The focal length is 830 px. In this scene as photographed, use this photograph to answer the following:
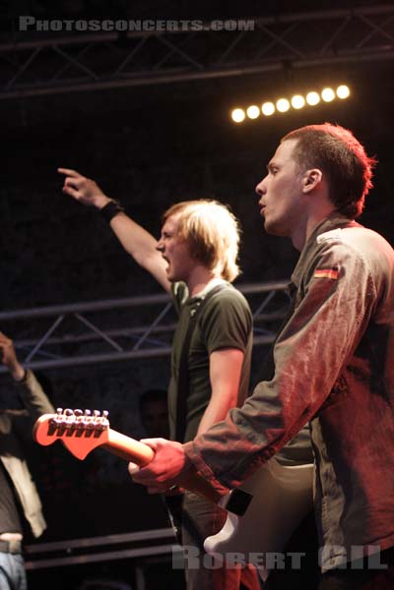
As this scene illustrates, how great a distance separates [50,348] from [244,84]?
349 cm

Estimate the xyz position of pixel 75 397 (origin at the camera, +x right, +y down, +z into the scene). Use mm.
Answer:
(-1222, 1034, 8383)

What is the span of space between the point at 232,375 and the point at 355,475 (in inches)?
43.1

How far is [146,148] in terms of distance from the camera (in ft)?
29.0

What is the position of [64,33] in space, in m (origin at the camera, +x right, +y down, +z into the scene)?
(-1.27, -2.50, 7.97)

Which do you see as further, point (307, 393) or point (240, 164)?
point (240, 164)

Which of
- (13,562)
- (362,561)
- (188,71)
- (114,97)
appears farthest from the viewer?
(114,97)

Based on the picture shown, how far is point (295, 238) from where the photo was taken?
2.37 metres

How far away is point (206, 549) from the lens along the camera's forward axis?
2281 mm

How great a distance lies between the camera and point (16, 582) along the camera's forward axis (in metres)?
5.02

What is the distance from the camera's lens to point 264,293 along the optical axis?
28.7 feet

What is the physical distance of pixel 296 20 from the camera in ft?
22.1

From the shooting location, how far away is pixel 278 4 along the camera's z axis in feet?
26.5

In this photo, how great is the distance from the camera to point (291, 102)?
7.02 metres

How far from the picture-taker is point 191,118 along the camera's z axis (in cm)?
866

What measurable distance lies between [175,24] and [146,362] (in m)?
3.44

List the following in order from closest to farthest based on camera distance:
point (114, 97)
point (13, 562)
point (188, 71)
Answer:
point (13, 562) → point (188, 71) → point (114, 97)

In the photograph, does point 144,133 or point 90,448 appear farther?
point 144,133

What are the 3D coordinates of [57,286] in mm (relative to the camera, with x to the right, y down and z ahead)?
(-1462, -88, 8750)

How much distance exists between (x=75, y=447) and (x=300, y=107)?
5589mm

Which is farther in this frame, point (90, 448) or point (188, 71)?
point (188, 71)

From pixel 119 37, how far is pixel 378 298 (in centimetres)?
531

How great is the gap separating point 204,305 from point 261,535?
4.02 ft
